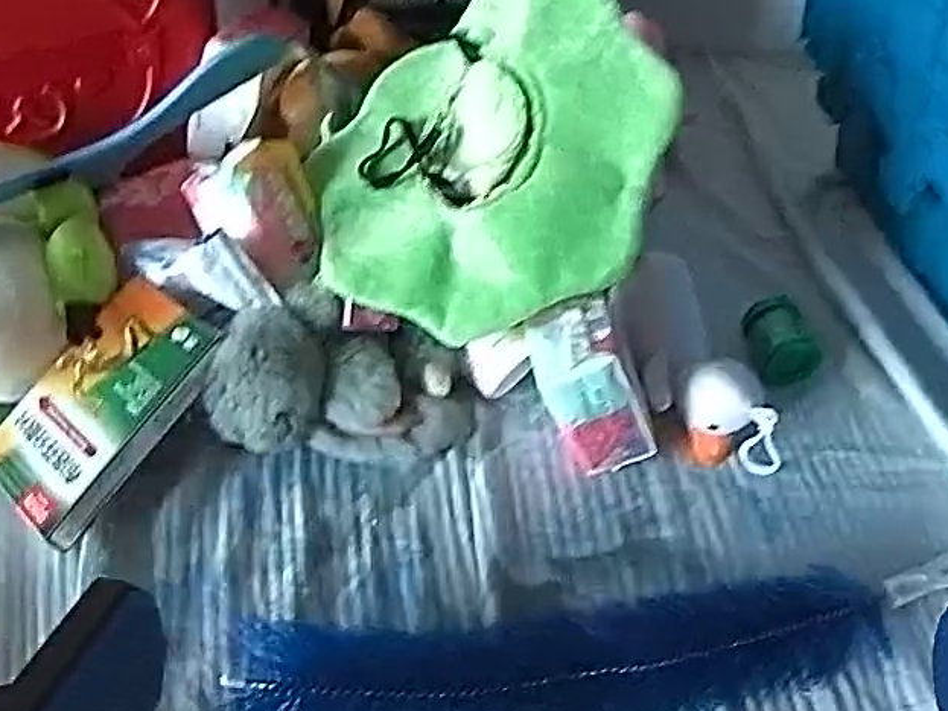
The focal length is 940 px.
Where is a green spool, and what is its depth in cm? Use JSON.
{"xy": [782, 344], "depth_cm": 55.5}
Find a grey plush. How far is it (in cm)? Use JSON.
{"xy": [300, 382], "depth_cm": 47.1}
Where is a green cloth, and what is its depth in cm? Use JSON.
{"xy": [498, 169], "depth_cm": 46.7}
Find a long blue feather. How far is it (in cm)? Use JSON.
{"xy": [543, 664], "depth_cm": 40.7}
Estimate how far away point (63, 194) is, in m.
0.50
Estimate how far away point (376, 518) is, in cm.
47.4
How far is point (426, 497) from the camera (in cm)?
48.8
